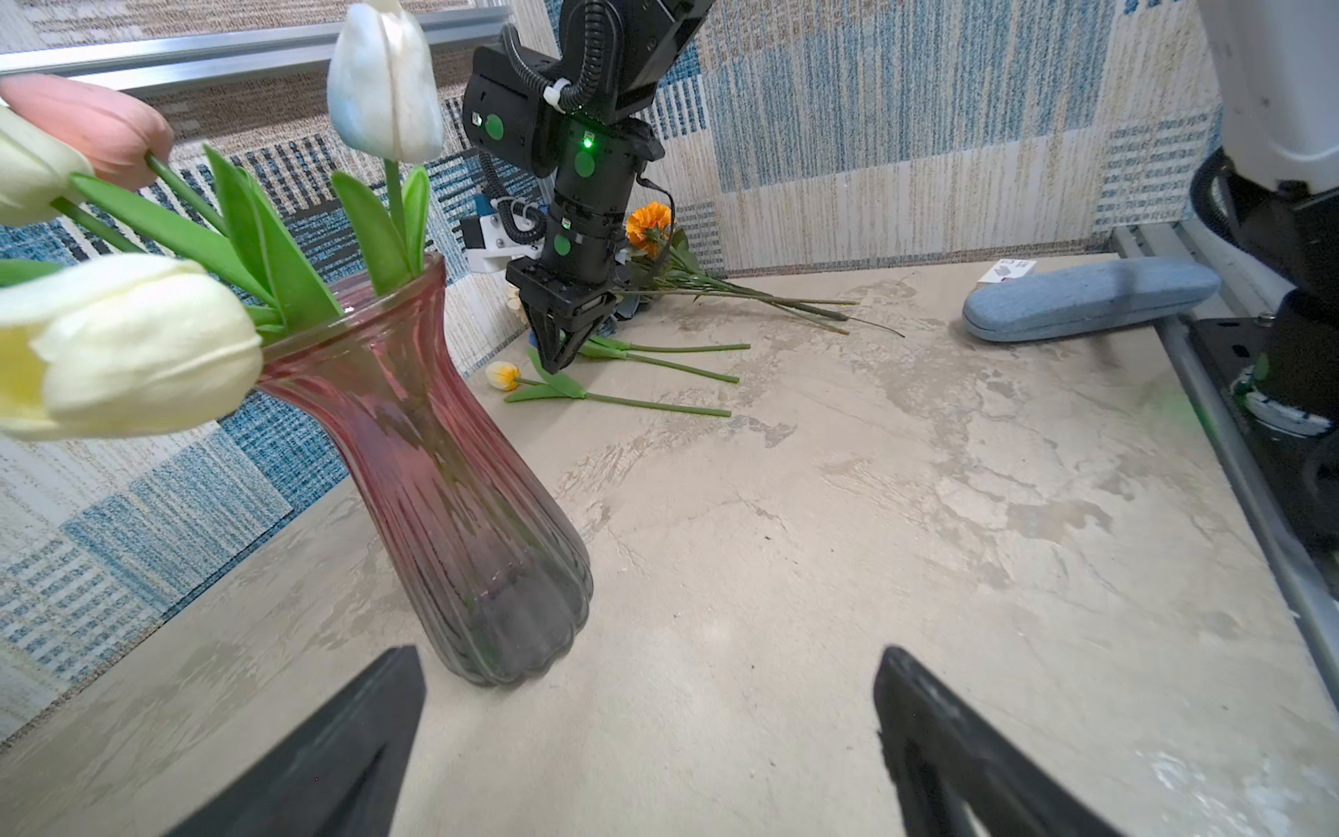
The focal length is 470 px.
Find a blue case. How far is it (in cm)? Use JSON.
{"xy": [1123, 291], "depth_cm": 35.9}
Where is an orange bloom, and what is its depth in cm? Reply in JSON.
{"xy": [653, 216], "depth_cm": 63.1}
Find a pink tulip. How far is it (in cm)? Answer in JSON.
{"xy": [100, 120], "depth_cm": 17.2}
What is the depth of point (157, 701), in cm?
34.7
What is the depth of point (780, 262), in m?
0.703
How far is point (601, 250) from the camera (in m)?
0.368
